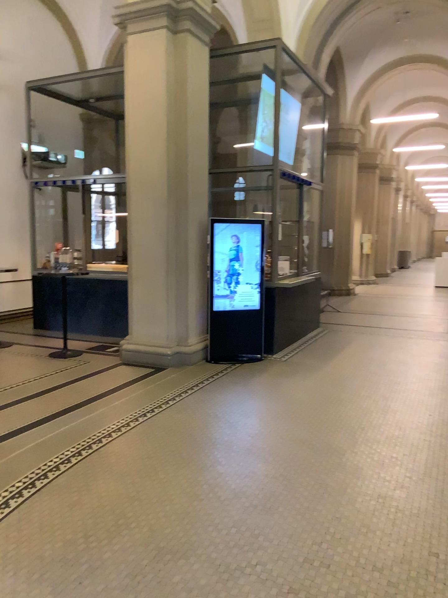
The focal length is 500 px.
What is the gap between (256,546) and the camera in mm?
2494

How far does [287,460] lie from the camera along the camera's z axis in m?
3.48

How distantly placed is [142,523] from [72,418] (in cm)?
176

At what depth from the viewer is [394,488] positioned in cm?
311

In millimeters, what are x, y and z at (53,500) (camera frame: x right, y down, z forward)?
(-994, 1216, 2914)

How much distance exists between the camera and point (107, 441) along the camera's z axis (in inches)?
147

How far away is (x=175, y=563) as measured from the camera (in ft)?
7.75

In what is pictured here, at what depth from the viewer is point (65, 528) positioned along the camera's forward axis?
2.64m

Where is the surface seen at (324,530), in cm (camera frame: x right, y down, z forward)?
(54, 126, 264)

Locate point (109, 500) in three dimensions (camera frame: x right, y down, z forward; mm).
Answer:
(-666, 1217, 2918)

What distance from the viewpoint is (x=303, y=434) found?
3.93 m

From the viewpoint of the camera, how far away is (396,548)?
2488 mm

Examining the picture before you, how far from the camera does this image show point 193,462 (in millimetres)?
3418

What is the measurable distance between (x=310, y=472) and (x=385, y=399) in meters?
1.65

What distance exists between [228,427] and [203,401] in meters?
0.70
